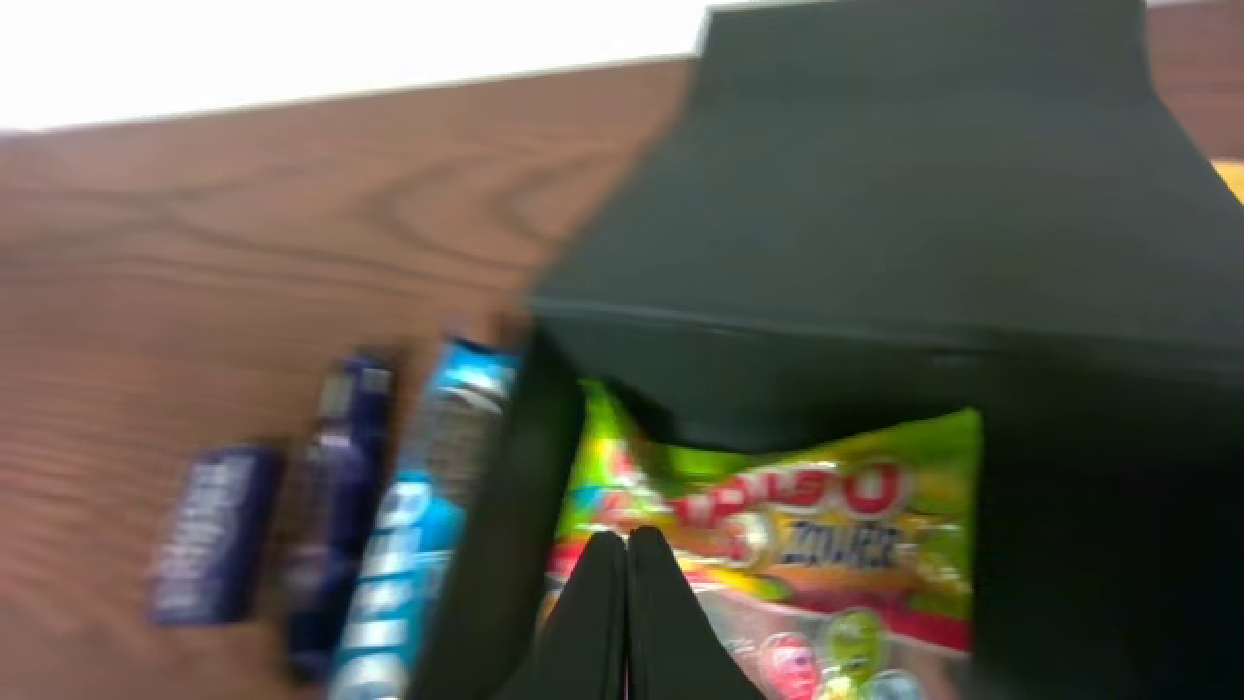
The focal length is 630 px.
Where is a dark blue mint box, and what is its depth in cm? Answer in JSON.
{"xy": [214, 547], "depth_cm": 27.1}
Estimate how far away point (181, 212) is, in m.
0.441
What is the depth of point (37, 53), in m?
0.521
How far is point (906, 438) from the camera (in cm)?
19.0
